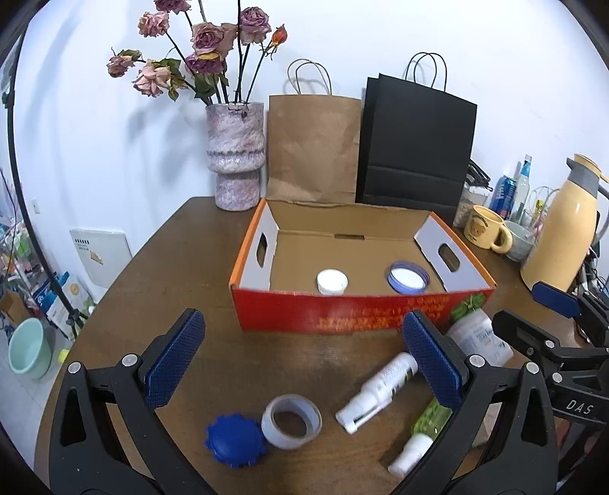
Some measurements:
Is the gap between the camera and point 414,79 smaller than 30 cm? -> nope
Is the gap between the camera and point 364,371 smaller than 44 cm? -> yep
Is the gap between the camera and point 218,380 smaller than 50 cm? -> yep
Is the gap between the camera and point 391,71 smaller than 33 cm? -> nope
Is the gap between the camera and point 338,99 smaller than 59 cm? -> yep
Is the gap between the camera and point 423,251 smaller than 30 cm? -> nope
